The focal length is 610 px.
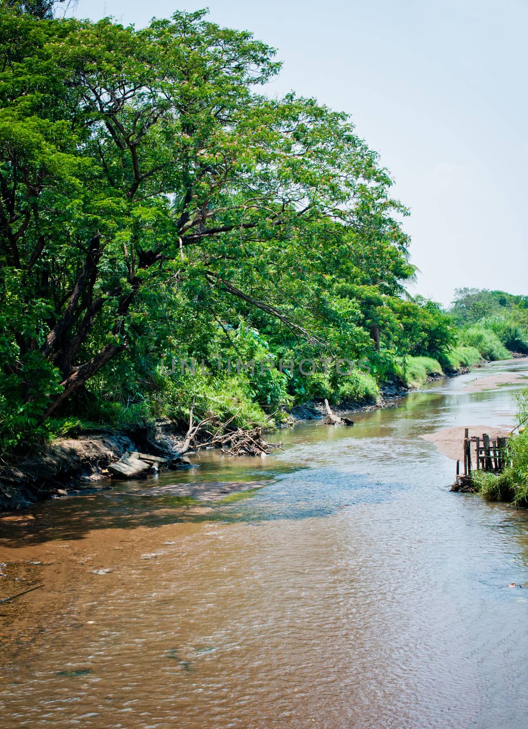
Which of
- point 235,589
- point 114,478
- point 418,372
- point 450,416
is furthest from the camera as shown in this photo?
point 418,372

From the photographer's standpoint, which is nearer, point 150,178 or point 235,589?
point 235,589

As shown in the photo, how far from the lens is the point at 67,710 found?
544 centimetres

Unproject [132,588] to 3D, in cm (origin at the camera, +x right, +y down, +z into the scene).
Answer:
(-181, 308, 838)

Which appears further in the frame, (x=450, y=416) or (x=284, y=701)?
(x=450, y=416)

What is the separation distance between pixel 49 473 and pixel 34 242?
5.35 meters

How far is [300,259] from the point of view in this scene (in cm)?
1383

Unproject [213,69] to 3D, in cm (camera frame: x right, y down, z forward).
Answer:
(-118, -685, 1415)

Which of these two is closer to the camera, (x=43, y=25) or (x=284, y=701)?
(x=284, y=701)

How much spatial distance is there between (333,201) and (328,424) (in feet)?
47.3

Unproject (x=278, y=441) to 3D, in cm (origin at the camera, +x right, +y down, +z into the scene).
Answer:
(54, 288, 2286)

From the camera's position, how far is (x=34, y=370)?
12.1m

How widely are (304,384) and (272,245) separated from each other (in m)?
5.60

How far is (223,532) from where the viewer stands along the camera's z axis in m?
10.9

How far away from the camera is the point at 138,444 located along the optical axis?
60.3ft

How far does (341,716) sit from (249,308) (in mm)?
11243

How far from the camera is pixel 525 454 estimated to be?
1154 cm

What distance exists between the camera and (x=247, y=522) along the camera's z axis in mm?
11539

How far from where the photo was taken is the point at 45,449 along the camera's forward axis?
1432cm

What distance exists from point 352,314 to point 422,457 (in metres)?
4.89

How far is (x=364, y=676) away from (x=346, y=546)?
4.06m

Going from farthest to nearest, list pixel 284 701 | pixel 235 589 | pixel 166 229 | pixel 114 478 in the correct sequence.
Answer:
pixel 114 478
pixel 166 229
pixel 235 589
pixel 284 701

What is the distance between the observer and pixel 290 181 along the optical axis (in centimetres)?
1351
